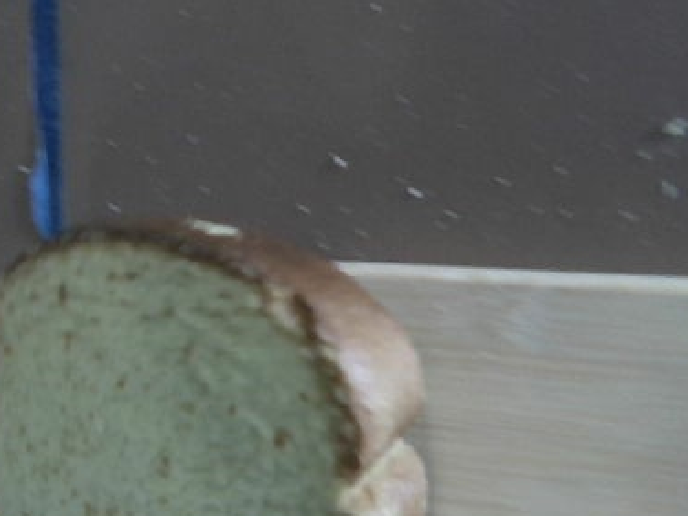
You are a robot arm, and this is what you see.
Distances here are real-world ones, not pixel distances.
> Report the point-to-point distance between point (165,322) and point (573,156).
Somewhere around 11.3 centimetres.
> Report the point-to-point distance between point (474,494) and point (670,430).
Somewhere around 4.6 centimetres.
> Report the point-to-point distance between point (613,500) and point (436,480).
Somewhere around 4.0 centimetres.
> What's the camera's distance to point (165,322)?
Looks like 14.5 centimetres.
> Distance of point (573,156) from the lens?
Roughly 20.8 centimetres.
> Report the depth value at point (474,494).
Somewhere near 20.8 centimetres.
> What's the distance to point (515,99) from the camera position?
Close to 21.1 centimetres.
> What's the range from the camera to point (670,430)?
Close to 19.4 centimetres.
